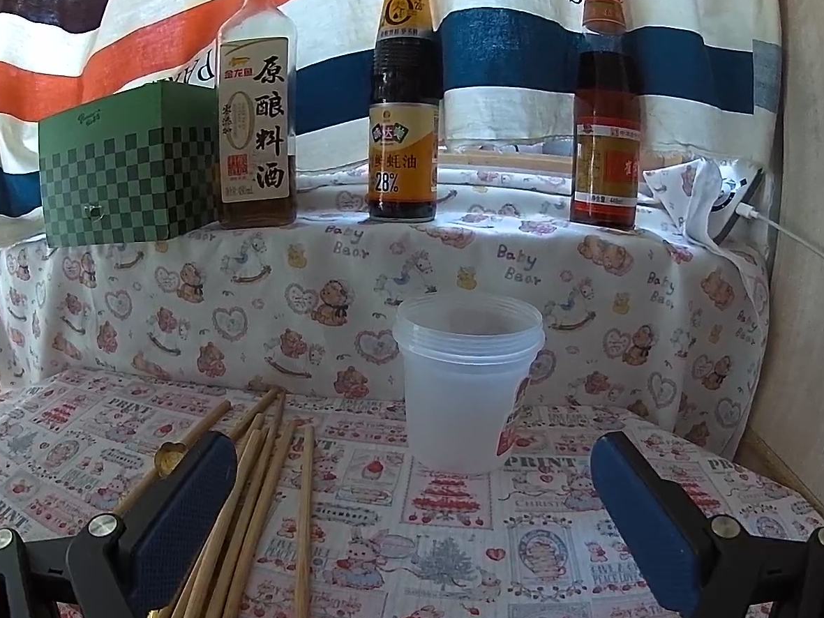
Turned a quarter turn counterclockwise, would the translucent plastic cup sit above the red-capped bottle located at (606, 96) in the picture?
No
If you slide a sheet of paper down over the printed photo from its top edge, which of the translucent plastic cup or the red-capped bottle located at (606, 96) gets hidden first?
The red-capped bottle
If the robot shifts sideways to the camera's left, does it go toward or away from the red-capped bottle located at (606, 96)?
Away from
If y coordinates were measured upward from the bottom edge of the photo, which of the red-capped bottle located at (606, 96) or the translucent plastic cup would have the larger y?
The red-capped bottle
